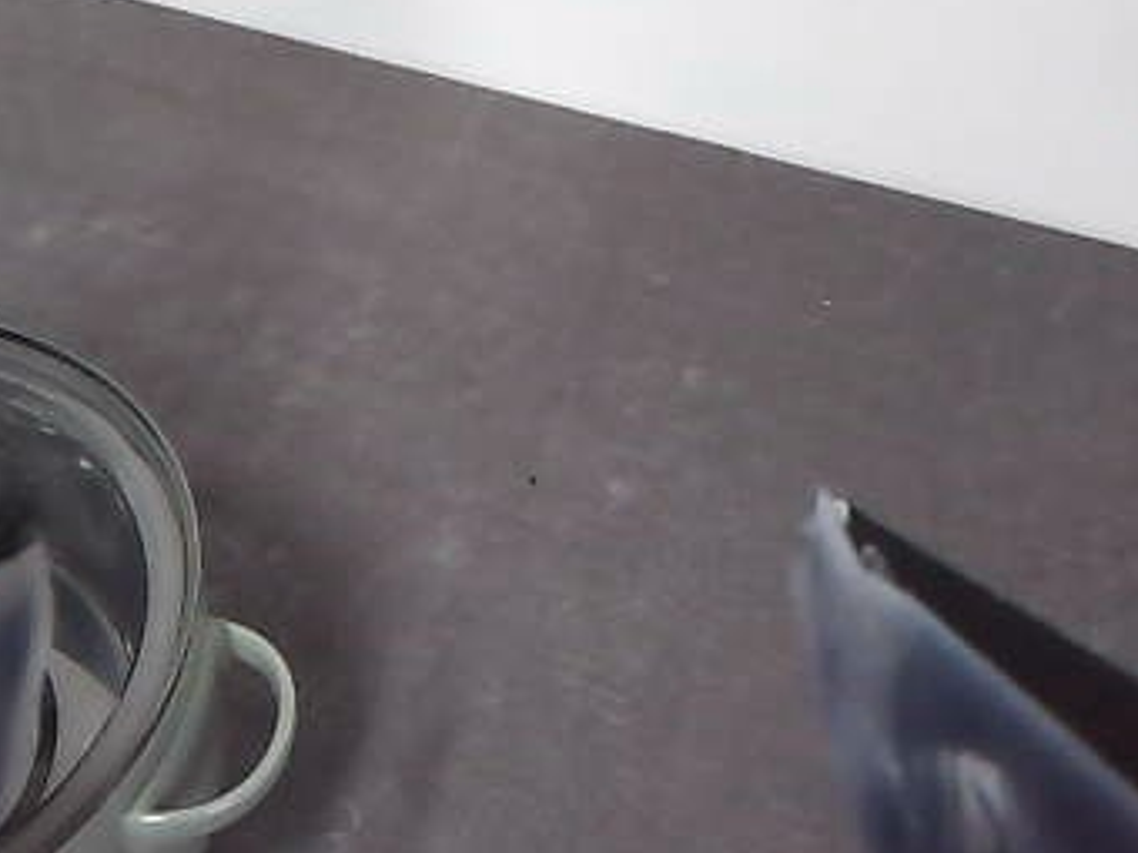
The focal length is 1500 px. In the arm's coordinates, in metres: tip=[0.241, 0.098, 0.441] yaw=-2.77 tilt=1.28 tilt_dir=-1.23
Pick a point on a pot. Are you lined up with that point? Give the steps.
Pot: at (122, 847)
Going straight down, the gripper lands: below the picture
Gap right in the picture ≈ -0.052 m
Gap up in the picture ≈ 0.144 m
Picture right, in the arm's axes = (cos(yaw), sin(yaw)) = (cos(-2.77), sin(-2.77)) = (-0.932, -0.363)
Picture up, in the arm's axes = (-sin(yaw), cos(yaw)) = (0.363, -0.932)
Move = gap right × picture right + gap up × picture up = -0.052 × (-0.932, -0.363) + 0.144 × (0.363, -0.932) = (0.101, -0.115) m
Target = tip + move = (0.241, 0.098) + (0.101, -0.115) = (0.342, -0.017) m
Distance to move = √(0.101² + (-0.115)²) = 0.153 m
Lined up (within 0.02 m)? 0.153 ≥ 0.02, so no
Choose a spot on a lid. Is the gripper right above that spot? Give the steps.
Lid: at (5, 433)
Going straight down, the gripper lands: below the picture
Gap right in the picture ≈ -0.118 m
Gap up in the picture ≈ 0.287 m
Picture right, in the arm's axes = (cos(yaw), sin(yaw)) = (cos(-2.77), sin(-2.77)) = (-0.932, -0.363)
Picture up, in the arm's axes = (-sin(yaw), cos(yaw)) = (0.363, -0.932)
Move = gap right × picture right + gap up × picture up = -0.118 × (-0.932, -0.363) + 0.287 × (0.363, -0.932) = (0.214, -0.225) m
Target = tip + move = (0.241, 0.098) + (0.214, -0.225) = (0.455, -0.127) m
Distance to move = √(0.214² + (-0.225)²) = 0.311 m
Lined up (within 0.02 m)? 0.311 ≥ 0.02, so no
